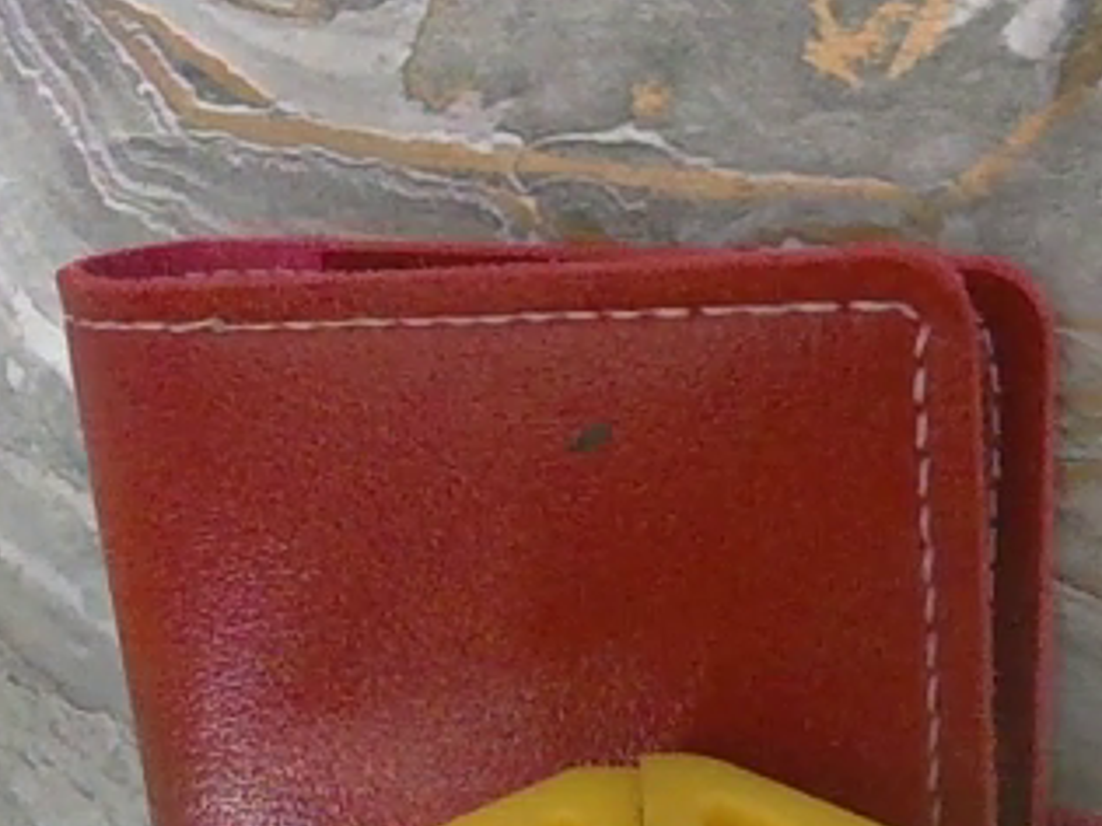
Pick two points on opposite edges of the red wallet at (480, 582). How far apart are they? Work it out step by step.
Physical size: about 6.9 cm
Edge pixels: (113, 587), (1047, 576)
Size in pixels = sqrt((1047 - 113)^2 + (587 - 576)^2) = 934 px
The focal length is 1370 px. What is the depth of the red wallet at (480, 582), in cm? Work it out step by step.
Distance = focal length * physical size / size in pixels = 1370 * 6.9 / 934 = 10.1 cm
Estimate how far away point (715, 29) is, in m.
0.10
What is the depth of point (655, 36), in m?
0.10
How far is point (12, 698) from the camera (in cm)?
14.6
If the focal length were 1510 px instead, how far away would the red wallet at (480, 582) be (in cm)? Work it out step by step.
Distance = focal length * physical size / size in pixels = 1510 * 6.9 / 934 = 11.2 cm
